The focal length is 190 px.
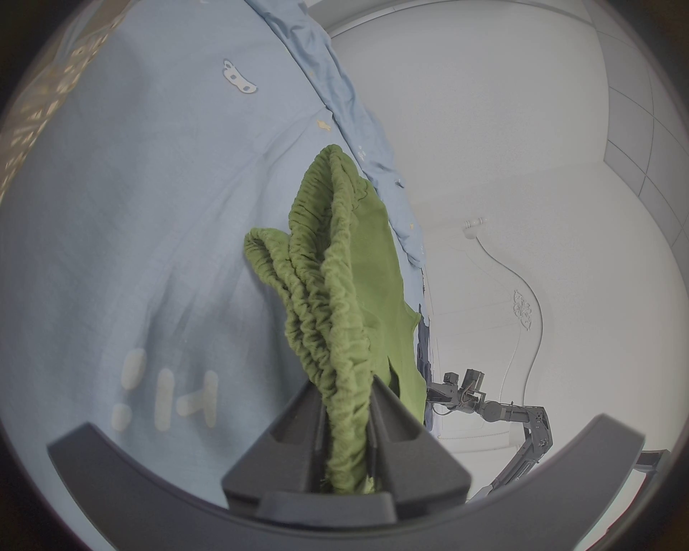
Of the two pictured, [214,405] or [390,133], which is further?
[390,133]

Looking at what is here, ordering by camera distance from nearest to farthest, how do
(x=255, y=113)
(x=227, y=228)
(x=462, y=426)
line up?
(x=227, y=228) < (x=255, y=113) < (x=462, y=426)

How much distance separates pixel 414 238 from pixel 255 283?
0.729m

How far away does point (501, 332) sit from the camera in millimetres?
765

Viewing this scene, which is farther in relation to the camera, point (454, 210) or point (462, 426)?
point (454, 210)

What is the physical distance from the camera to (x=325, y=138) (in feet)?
0.892

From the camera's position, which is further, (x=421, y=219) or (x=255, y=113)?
(x=421, y=219)

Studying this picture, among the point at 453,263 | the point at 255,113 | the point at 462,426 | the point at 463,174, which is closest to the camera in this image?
the point at 255,113

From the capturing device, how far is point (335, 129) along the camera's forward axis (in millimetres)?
340

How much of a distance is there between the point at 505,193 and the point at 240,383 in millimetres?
1939

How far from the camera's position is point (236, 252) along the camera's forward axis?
0.099m

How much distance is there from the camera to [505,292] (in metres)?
0.845

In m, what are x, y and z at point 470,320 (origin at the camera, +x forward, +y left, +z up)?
(0.889, -0.694, -0.243)

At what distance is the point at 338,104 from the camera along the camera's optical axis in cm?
33.9

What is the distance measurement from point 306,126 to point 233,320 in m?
0.267

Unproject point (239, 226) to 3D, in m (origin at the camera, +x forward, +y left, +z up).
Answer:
(0.103, 0.064, 0.030)

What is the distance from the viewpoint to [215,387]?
0.069 metres

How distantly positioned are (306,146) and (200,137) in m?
0.154

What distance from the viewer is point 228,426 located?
0.067m

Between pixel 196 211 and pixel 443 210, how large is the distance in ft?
5.705

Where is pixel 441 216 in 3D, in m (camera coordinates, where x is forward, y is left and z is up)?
(1.414, -0.816, 0.501)

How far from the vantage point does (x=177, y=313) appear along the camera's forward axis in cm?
6.2

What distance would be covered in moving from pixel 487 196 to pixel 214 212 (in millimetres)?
1847
